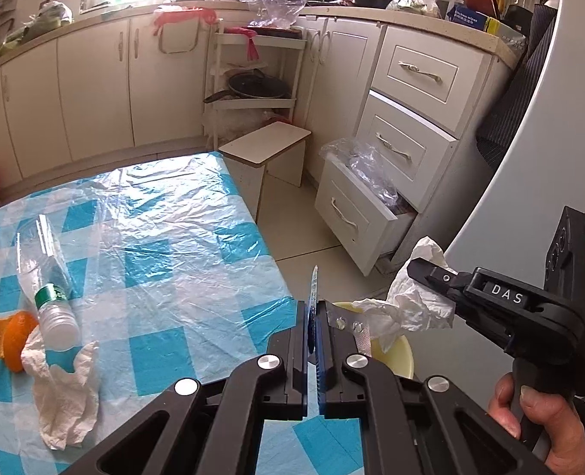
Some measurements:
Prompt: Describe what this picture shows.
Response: A black gripper holds something white and crumpled in a kitchen with a covered table, pale cabinets and an open drawer.

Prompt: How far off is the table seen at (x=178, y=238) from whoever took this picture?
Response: 28.2 centimeters

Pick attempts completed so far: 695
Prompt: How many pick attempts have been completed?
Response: So far, 695 pick attempts have been completed.

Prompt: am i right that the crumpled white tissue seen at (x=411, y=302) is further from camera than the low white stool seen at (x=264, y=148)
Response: no

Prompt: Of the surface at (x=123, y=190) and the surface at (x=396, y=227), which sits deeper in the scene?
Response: the surface at (x=396, y=227)

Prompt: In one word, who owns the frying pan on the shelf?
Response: I can't tell who owns the pan from a photo.

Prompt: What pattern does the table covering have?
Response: It has a blue and white checked pattern.

